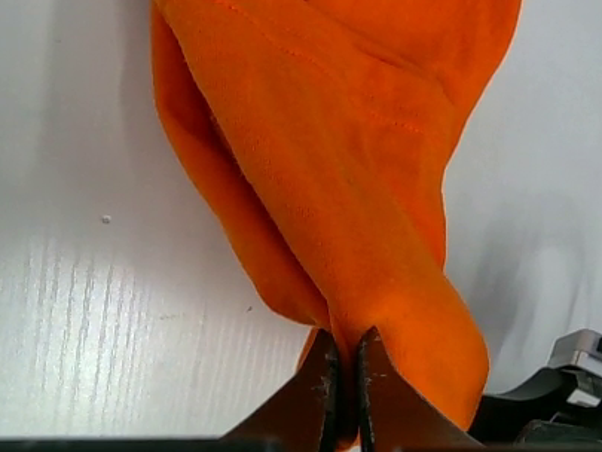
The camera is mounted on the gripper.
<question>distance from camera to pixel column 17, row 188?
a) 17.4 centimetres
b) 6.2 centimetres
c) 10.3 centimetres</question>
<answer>a</answer>
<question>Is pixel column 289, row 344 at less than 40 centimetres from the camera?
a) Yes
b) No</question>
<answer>a</answer>
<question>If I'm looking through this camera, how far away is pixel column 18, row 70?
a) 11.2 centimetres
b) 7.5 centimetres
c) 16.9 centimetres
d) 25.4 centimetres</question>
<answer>c</answer>
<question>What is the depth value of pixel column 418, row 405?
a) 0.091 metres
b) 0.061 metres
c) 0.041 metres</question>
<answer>a</answer>
